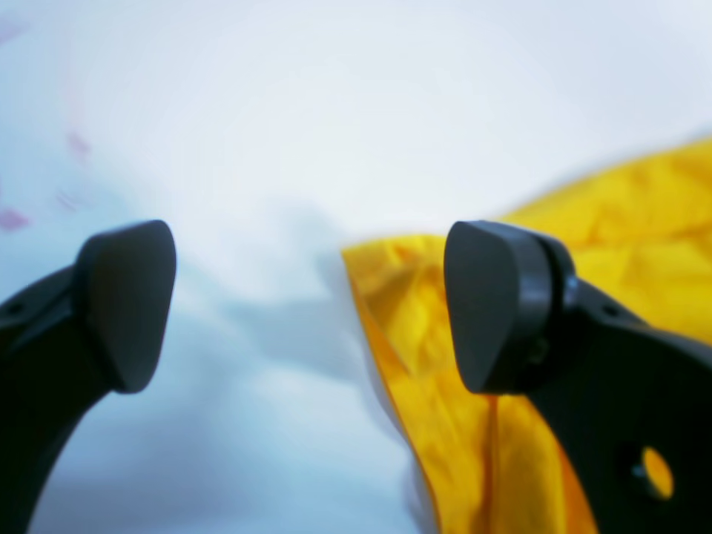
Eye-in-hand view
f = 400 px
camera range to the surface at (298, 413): 0.186 meters
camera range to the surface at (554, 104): 0.184 meters
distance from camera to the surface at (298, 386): 0.188 meters
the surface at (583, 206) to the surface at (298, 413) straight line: 0.153 meters
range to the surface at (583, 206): 0.175 meters
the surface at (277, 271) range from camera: 0.198 meters
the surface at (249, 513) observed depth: 0.185 meters
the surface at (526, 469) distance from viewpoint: 0.162 meters
